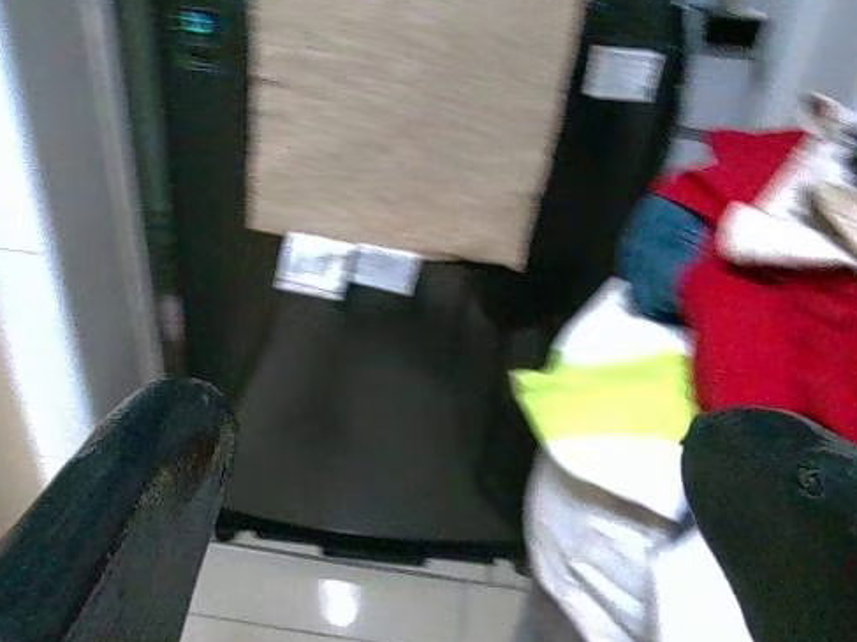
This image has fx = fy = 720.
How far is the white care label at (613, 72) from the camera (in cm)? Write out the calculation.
Real size ≈ 6.9 cm
Opposite edges: (586, 70), (659, 77)
Apparent size = √((659 - 586)² + (77 - 70)²) = 73 px
Depth = focal length × real size / apparent size = 720 × 6.9 / 73 = 68.1 cm
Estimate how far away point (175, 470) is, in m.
0.078
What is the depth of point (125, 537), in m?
0.065
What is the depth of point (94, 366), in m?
0.792
